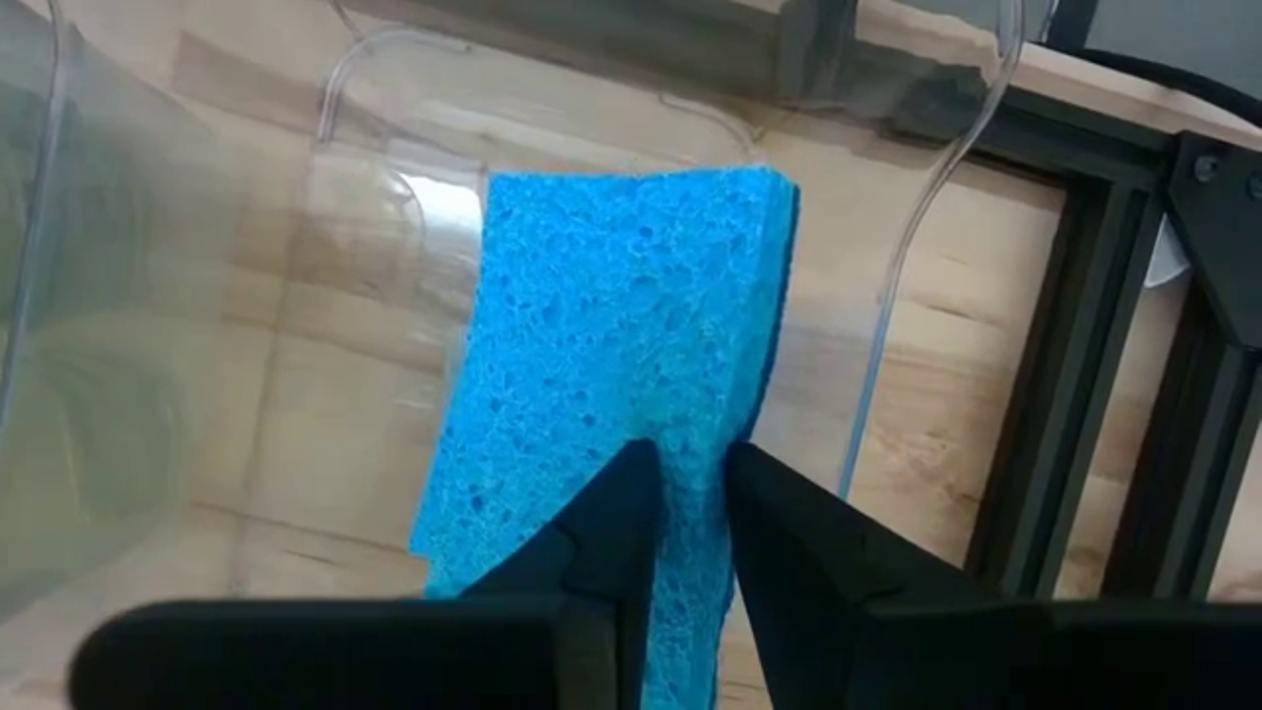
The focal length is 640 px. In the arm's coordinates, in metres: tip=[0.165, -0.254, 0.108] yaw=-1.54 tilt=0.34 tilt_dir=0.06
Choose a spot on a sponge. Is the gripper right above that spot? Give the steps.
Sponge: at (620, 346)
Where the gripper would land: (691, 469)
Error right in the image ≈ -0.012 m
Error up in the image ≈ 0.020 m
Image right, in the arm's axes = (cos(yaw), sin(yaw)) = (cos(-1.54), sin(-1.54)) = (0.031, -1.000)
Image up, in the arm's axes = (-sin(yaw), cos(yaw)) = (1.000, 0.031)
Move = error right · image right + error up · image up = -0.012 · (0.031, -1.000) + 0.020 · (1.000, 0.031) = (0.020, 0.013) m
Target = tip + move = (0.165, -0.254) + (0.020, 0.013) = (0.185, -0.241) m
Distance to move = √(0.020² + 0.013²) = 0.024 m
Lined up (within 0.02 m)? 0.024 ≥ 0.02, so no
